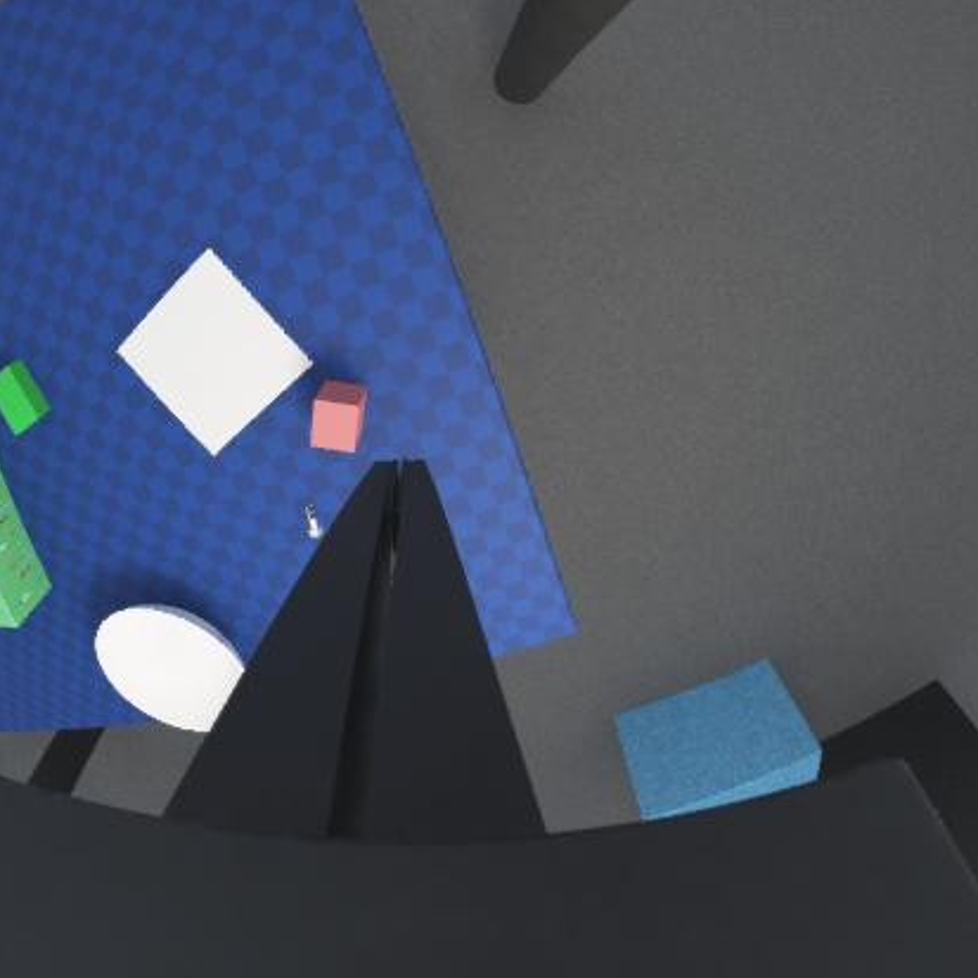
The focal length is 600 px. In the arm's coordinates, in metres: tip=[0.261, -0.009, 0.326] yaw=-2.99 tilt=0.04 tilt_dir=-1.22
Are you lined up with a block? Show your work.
Block: pixel (337, 415)
Spot straight below the gripper: (428, 296)
Offset right in the image ≈ -0.059 m
Offset up in the image ≈ -0.066 m
Image right, in the arm's axes = (cos(yaw), sin(yaw)) = (cos(-2.99), sin(-2.99)) = (-0.989, -0.151)
Image up, in the arm's axes = (-sin(yaw), cos(yaw)) = (0.151, -0.989)
Move = offset right × image right + offset up × image up = -0.059 × (-0.989, -0.151) + (-0.066) × (0.151, -0.989) = (0.048, 0.074) m
New position = tip + move = (0.261, -0.009) + (0.048, 0.074) = (0.309, 0.065) m
Distance to move = √(0.048² + 0.074²) = 0.088 m
Lined up (within 0.02 m)? 0.088 ≥ 0.02, so no
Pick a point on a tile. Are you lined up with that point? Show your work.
Tile: pixel (214, 354)
Spot straight below the gripper: (428, 296)
Offset right in the image ≈ -0.151 m
Offset up in the image ≈ -0.031 m
Image right, in the arm's axes = (cos(yaw), sin(yaw)) = (cos(-2.99), sin(-2.99)) = (-0.989, -0.151)
Image up, in the arm's axes = (-sin(yaw), cos(yaw)) = (0.151, -0.989)
Move = offset right × image right + offset up × image up = -0.151 × (-0.989, -0.151) + (-0.031) × (0.151, -0.989) = (0.145, 0.053) m
New position = tip + move = (0.261, -0.009) + (0.145, 0.053) = (0.406, 0.044) m
Distance to move = √(0.145² + 0.053²) = 0.154 m
Lined up (within 0.02 m)? 0.154 ≥ 0.02, so no
